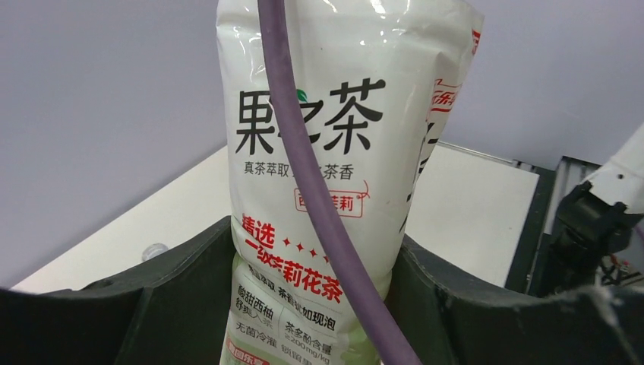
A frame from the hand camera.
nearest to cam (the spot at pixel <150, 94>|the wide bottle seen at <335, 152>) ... wide bottle seen at <335, 152>
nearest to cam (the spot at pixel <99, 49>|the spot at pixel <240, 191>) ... spot at pixel <240, 191>
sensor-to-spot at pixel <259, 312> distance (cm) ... 11
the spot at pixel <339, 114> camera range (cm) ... 9
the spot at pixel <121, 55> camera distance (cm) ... 59
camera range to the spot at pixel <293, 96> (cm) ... 9
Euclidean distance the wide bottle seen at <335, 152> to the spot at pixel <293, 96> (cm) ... 2
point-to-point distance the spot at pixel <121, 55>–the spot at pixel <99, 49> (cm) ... 4
